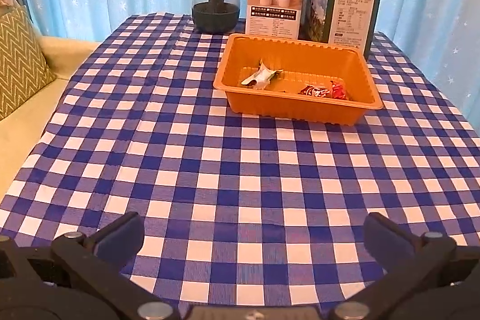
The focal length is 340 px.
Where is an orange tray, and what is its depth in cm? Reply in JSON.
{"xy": [306, 63], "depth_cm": 68.4}
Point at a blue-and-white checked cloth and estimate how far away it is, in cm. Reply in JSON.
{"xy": [254, 209], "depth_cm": 41.6}
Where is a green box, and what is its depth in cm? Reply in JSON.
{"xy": [341, 2], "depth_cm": 68.6}
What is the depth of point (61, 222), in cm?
36.3
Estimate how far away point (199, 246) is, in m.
0.366
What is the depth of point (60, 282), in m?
0.078
